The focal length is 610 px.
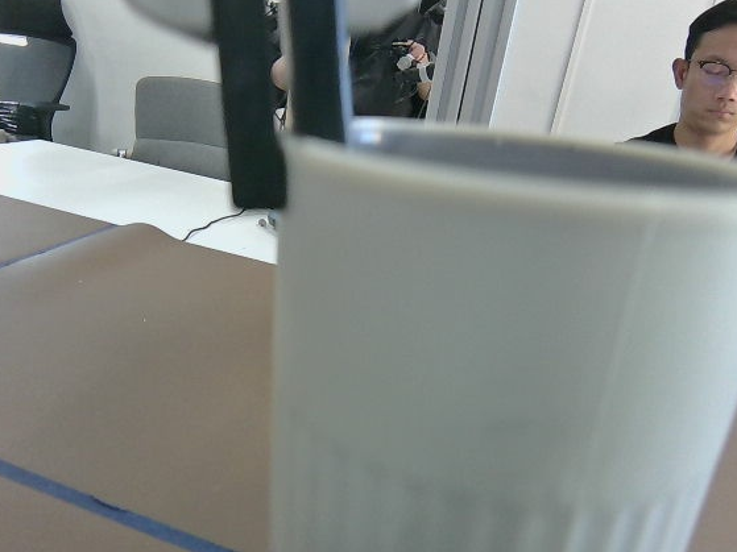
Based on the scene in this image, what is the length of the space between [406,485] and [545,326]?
2.29 inches

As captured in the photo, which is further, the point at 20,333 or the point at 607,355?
the point at 20,333

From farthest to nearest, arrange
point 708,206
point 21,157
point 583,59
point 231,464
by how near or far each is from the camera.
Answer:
point 583,59 > point 21,157 > point 231,464 > point 708,206

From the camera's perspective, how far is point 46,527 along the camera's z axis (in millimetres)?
308

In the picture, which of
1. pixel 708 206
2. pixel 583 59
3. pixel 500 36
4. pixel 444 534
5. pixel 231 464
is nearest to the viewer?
pixel 708 206

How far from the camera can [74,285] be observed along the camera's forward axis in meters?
0.58

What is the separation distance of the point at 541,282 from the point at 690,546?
0.34m

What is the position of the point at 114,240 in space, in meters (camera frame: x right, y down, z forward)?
(-0.296, -0.041, 0.702)

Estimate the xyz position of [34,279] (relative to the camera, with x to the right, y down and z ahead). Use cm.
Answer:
(-31.9, 0.4, 57.5)

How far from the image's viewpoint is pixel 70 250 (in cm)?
65.3

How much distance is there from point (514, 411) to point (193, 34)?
111 mm

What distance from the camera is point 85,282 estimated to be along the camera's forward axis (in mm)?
586

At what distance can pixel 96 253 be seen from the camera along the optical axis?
0.66 meters

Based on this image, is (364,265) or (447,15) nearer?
(364,265)

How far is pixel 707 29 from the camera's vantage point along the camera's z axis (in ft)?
4.15

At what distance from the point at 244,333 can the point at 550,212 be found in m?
0.45

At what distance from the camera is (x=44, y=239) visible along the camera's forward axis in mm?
674

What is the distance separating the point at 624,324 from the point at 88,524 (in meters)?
0.30

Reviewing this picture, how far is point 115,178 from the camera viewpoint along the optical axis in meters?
1.33

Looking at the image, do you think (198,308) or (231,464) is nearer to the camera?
(231,464)

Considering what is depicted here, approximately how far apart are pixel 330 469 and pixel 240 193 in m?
0.08

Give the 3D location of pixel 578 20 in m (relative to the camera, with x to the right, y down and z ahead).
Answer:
(0.749, -0.915, 2.203)

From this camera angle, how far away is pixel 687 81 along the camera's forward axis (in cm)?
130.5
